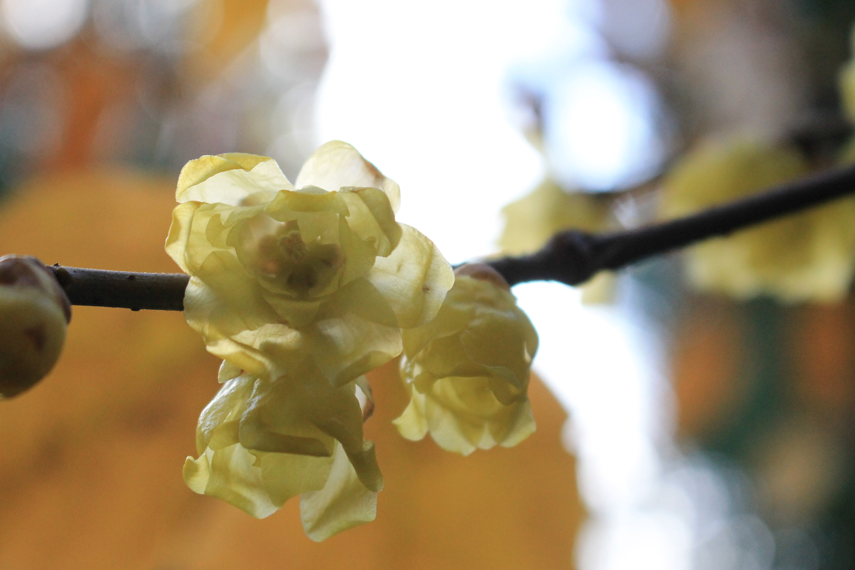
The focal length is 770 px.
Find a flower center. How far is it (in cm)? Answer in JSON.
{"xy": [298, 262], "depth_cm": 6.1}
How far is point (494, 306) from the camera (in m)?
0.065
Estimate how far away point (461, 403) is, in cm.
6.8
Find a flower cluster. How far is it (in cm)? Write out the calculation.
Location: (296, 322)
Endpoints: (306, 530), (319, 148)
Span in the image = √((319 - 306)² + (530 - 148)²) = 382 px
Actual span ≈ 2.9 cm
Depth = focal length · actual span / span in the image = 770 · 2.9 / 382 = 5.8 cm
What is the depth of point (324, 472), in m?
0.065
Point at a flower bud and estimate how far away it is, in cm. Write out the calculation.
Location: (469, 368)
Endpoints: (456, 451), (486, 265)
Span in the image = √((486 - 456)² + (451 - 265)²) = 188 px
Actual span ≈ 1.6 cm
Depth = focal length · actual span / span in the image = 770 · 1.6 / 188 = 6.6 cm
